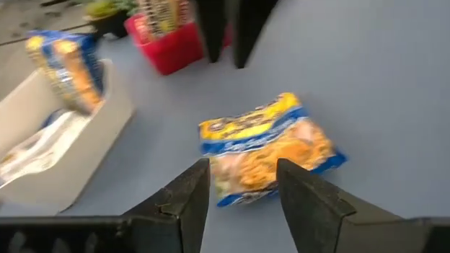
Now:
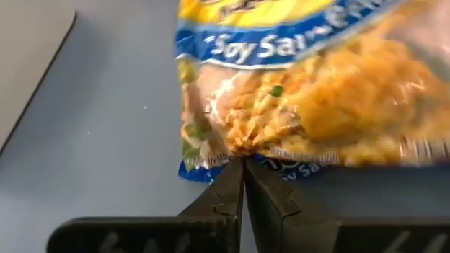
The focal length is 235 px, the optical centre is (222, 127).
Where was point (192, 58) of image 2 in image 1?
[214, 154]
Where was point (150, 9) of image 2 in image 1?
[184, 116]
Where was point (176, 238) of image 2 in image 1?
on the gripper
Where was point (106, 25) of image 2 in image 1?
[155, 121]
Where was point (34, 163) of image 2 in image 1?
[106, 201]
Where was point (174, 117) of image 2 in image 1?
hidden
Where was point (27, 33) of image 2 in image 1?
[110, 123]
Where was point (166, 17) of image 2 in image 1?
[194, 122]
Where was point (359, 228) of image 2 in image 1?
on the gripper
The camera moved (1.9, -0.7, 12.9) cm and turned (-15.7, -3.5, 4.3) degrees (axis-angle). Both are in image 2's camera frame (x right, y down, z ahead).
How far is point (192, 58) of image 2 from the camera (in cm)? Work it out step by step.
Match in image 1: (214, 154)
Lens distortion: small
Without the rotation = (214, 154) rotated by (15.7, 3.5, -4.3) degrees = (228, 89)
Parallax in x = 228 − 192 = 36 px
Pixels from centre = 228 − 222 = 6 px
Depth = (focal length × move right − pixels from centre × move ahead) ÷ parallax = (235 × 1.9 − 6 × 12.9) ÷ 36 = (446.5 − 77.4) ÷ 36 = 369.1 ÷ 36 = 10.3 cm
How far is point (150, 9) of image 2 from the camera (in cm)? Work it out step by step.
Match in image 1: (184, 116)
Lens distortion: small
Without the rotation = (184, 116) rotated by (15.7, 3.5, -4.3) degrees = (194, 52)
Parallax in x = 194 − 150 = 44 px
Pixels from centre = 194 − 222 = -28 px
Depth = (focal length × move right − pixels from centre × move ahead) ÷ parallax = (235 × 1.9 − (-28) × 12.9) ÷ 44 = (446.5 − (-361.2)) ÷ 44 = 807.7 ÷ 44 = 18.4 cm
